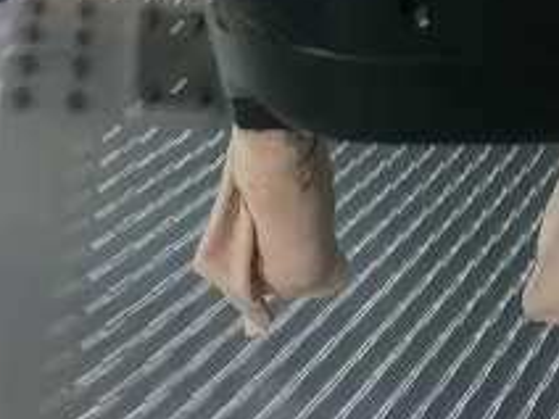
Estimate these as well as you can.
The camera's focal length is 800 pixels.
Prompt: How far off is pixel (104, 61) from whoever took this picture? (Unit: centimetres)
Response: I'd say 54.0 cm.

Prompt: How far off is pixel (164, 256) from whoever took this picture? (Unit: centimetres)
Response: I'd say 44.1 cm.

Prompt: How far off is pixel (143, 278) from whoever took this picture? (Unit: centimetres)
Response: I'd say 43.0 cm.

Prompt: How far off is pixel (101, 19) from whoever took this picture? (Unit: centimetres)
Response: I'd say 56.8 cm.

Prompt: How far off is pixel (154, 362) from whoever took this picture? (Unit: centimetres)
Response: I'd say 39.8 cm.

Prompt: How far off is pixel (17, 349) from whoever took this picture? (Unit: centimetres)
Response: I'd say 39.4 cm.

